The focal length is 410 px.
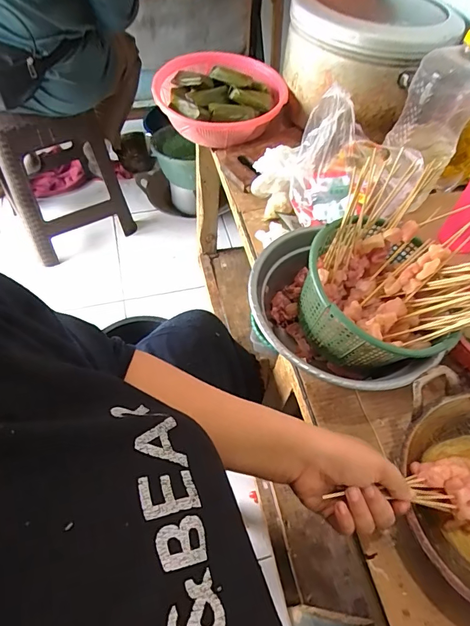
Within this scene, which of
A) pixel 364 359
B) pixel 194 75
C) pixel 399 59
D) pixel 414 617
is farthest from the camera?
pixel 194 75

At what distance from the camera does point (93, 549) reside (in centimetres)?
18.0

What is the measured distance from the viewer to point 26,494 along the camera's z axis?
166 millimetres

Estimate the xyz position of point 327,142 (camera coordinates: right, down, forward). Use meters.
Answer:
(0.125, -0.230, 0.551)

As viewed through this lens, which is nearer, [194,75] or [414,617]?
[414,617]

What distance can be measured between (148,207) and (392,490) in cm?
149.5

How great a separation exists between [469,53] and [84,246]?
1278 mm

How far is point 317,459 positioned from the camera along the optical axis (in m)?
0.352

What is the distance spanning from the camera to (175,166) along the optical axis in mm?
1302

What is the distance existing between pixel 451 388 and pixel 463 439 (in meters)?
0.062

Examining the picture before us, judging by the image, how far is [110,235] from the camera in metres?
1.503

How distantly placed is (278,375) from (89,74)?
0.922 metres

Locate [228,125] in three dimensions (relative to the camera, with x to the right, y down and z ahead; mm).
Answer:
(-11, -328, 716)

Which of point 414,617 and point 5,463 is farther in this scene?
point 414,617

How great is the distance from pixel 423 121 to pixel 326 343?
1.256ft

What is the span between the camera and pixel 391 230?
1.617ft

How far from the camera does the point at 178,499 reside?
22.3 centimetres

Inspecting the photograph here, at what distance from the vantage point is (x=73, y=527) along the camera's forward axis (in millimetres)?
180

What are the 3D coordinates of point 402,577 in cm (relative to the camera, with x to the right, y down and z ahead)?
(16.8, 26.5, 41.0)

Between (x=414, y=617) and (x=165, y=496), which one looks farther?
(x=414, y=617)

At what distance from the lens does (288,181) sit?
662mm

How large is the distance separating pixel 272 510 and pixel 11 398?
88.1 centimetres

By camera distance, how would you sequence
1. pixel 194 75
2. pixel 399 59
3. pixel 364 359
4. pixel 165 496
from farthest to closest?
pixel 194 75 → pixel 399 59 → pixel 364 359 → pixel 165 496
